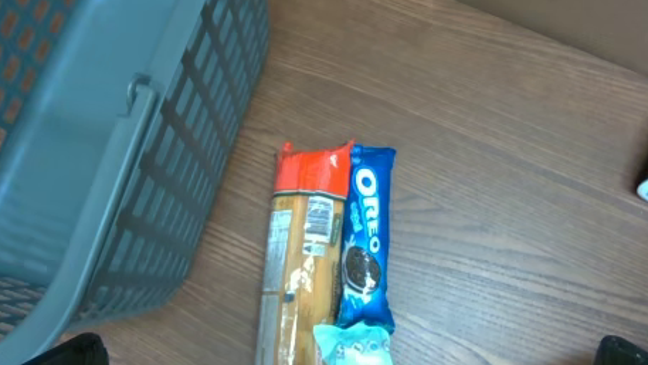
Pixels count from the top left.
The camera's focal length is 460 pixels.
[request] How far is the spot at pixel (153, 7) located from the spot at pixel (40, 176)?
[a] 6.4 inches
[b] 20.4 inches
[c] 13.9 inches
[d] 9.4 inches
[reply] [d] 9.4 inches
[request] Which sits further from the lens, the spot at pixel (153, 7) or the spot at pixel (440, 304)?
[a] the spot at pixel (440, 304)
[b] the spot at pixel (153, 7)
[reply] [b] the spot at pixel (153, 7)
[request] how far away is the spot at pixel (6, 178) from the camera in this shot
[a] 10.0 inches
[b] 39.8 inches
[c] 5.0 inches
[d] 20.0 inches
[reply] [d] 20.0 inches
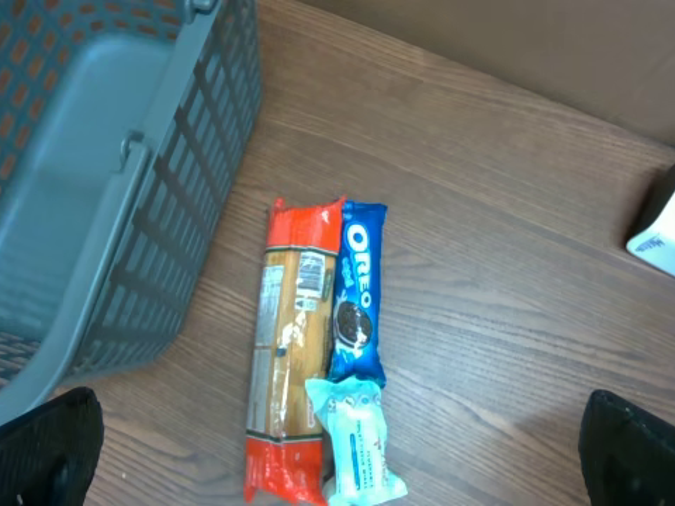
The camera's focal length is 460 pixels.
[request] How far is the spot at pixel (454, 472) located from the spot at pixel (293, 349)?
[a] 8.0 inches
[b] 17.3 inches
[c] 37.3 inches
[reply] [a] 8.0 inches
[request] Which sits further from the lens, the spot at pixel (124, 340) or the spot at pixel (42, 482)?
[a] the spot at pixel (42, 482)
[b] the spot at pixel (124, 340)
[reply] [b] the spot at pixel (124, 340)
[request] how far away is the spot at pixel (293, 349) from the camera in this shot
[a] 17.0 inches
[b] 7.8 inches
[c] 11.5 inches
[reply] [a] 17.0 inches
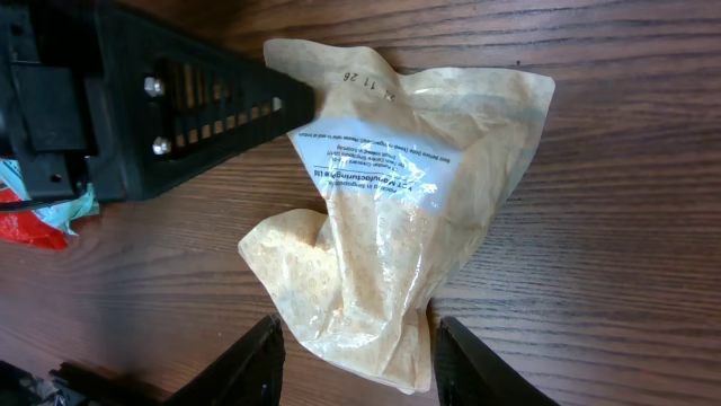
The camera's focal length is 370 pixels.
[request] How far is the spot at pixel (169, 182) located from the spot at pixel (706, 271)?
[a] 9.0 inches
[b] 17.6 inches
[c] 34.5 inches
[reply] [a] 9.0 inches
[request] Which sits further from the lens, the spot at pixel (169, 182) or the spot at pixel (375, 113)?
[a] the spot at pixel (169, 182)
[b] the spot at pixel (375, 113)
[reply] [b] the spot at pixel (375, 113)
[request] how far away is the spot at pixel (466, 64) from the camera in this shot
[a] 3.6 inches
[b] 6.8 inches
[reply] [b] 6.8 inches
